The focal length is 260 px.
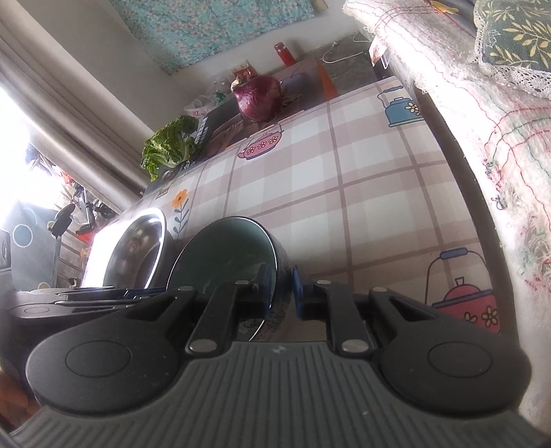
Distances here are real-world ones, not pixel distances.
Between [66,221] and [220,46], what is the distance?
1846mm

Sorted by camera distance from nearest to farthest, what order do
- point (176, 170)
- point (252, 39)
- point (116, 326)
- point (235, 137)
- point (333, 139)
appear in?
point (116, 326), point (333, 139), point (235, 137), point (176, 170), point (252, 39)

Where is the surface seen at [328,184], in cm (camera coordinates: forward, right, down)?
(24.5, 4.7, -2.5)

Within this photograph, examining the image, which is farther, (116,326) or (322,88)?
(322,88)

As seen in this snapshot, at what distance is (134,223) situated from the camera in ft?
1.139

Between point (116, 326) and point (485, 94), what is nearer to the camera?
point (116, 326)

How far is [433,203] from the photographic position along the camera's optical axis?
17.8cm

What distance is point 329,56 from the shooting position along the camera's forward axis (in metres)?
1.434

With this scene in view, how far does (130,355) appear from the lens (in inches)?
1.81

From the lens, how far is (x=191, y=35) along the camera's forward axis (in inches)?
57.84

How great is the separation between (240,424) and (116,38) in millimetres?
2178

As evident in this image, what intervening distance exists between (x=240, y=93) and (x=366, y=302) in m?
0.455

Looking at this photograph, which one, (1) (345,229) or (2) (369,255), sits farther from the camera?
(1) (345,229)

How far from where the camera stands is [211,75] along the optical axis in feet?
5.834

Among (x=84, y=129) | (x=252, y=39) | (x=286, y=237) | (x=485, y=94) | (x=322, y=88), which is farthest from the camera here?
(x=252, y=39)

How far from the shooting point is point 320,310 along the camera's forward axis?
0.090m

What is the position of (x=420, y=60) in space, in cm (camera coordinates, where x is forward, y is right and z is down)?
(19.2, 13.7, -14.5)

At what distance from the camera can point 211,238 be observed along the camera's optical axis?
18.9 cm

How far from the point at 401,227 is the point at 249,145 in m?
0.254

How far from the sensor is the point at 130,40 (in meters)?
1.419

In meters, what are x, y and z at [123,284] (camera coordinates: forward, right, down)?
(0.325, -0.234, 0.112)

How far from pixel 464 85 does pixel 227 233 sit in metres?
0.218

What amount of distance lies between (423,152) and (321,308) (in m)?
0.187
